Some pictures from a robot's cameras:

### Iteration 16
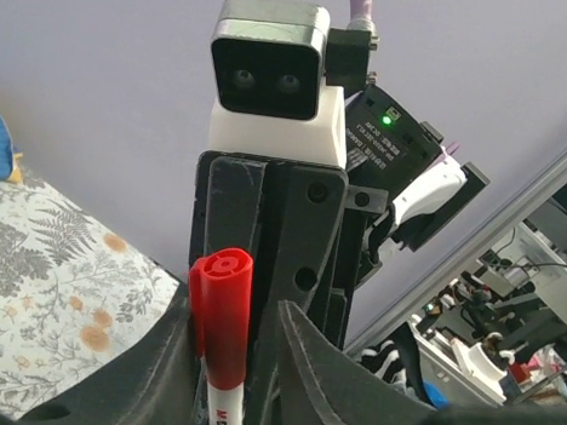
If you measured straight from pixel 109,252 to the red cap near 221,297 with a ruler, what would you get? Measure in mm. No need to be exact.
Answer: 706 mm

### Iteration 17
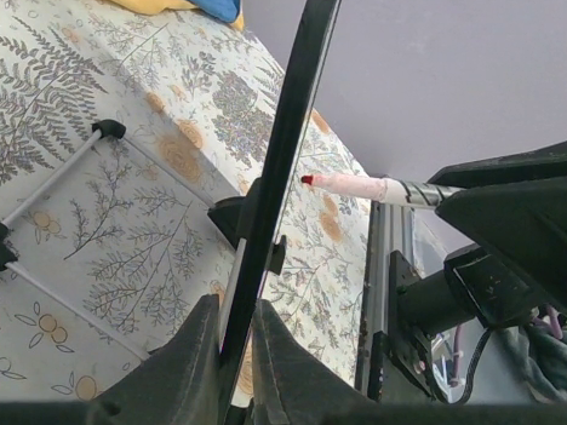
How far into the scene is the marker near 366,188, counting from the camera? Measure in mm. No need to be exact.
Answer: 204 mm
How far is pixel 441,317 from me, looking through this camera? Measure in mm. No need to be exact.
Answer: 566 mm
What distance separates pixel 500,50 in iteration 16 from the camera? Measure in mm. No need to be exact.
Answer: 765 mm
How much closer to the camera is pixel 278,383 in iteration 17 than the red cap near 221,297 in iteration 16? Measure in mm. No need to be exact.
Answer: 34 mm
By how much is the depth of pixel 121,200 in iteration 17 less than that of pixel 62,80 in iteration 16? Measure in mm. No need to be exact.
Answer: 475 mm
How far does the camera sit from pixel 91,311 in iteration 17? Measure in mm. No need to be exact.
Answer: 265 mm
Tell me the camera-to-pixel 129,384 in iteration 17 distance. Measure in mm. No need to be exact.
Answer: 82 mm
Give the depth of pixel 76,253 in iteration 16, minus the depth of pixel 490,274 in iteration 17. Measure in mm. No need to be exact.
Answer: 199 mm
